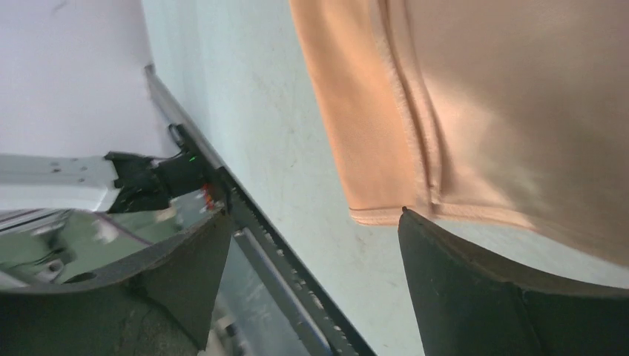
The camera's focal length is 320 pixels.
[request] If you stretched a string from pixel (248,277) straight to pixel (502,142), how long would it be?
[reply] approximately 49.7cm
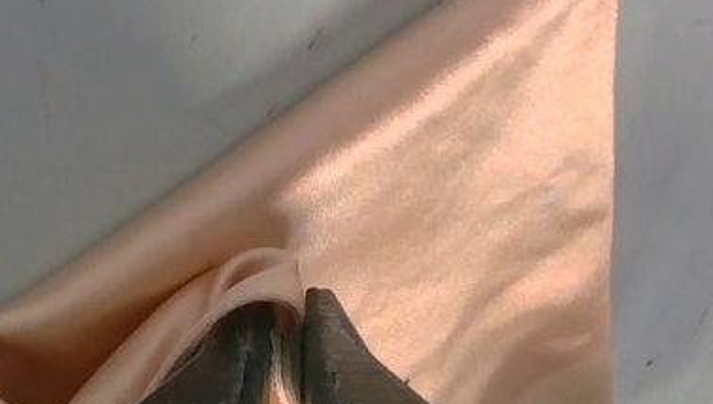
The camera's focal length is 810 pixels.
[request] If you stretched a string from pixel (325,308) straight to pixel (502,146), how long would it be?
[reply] approximately 7.2cm
